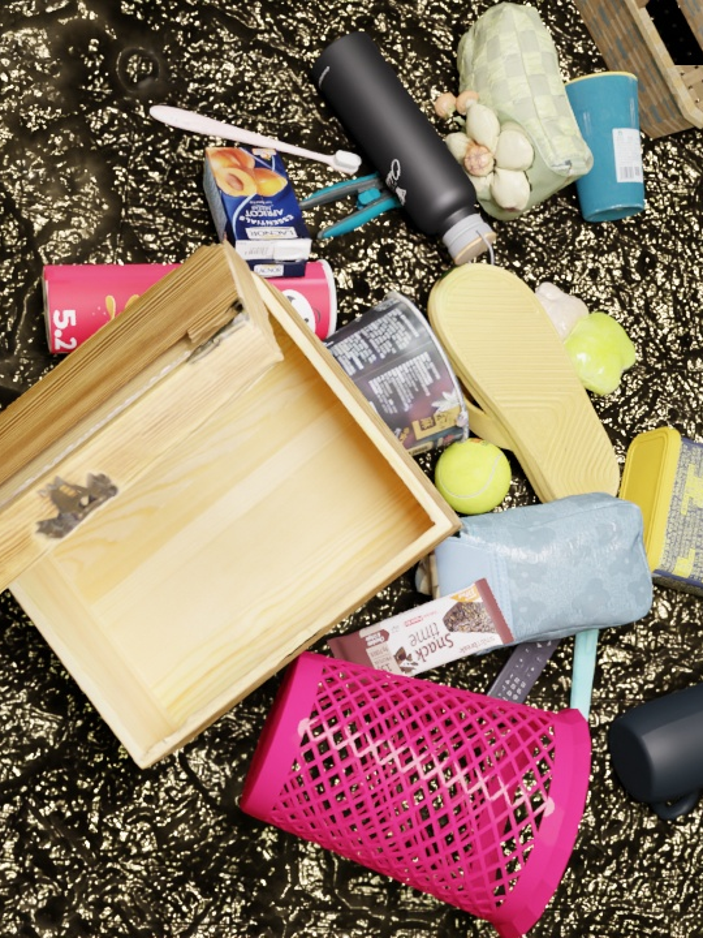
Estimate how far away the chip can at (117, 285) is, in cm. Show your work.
Edges: (44, 309), (337, 305)
Real span across the line of sight ~ 23.4 cm
Span in the image = sqrt((337 - 44)**2 + (309 - 305)**2) = 293 px
Focal length ~ 1190 px
Depth = focal length * real span / span in the image = 1190 * 23.4 / 293 = 95.0 cm
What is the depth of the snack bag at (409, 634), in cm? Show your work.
Edges: (333, 655), (492, 592)
Real span across the line of sight ~ 13.7 cm
Span in the image = sqrt((492 - 333)**2 + (655 - 592)**2) = 171 px
Depth = focal length * real span / span in the image = 1190 * 13.7 / 171 = 95.3 cm
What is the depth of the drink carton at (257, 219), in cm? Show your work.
Edges: (232, 146), (279, 277)
Real span across the line of sight ~ 11.2 cm
Span in the image = sqrt((279 - 232)**2 + (277 - 146)**2) = 139 px
Depth = focal length * real span / span in the image = 1190 * 11.2 / 139 = 95.9 cm
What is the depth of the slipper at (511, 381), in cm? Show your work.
Edges: (460, 265), (569, 496)
Real span across the line of sight ~ 22.4 cm
Span in the image = sqrt((569 - 460)**2 + (496 - 265)**2) = 255 px
Depth = focal length * real span / span in the image = 1190 * 22.4 / 255 = 104.5 cm
